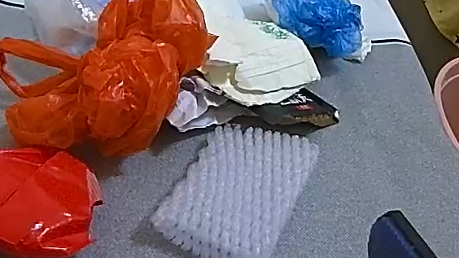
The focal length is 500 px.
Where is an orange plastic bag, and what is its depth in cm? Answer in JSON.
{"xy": [119, 65], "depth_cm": 24.8}
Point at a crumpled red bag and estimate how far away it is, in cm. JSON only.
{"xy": [21, 199], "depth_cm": 21.3}
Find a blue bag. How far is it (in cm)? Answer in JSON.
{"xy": [314, 8], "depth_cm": 37.2}
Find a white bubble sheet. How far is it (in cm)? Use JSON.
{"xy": [237, 199], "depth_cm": 24.8}
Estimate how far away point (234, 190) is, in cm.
25.3
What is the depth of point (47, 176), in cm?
22.8
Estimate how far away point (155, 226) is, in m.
0.230
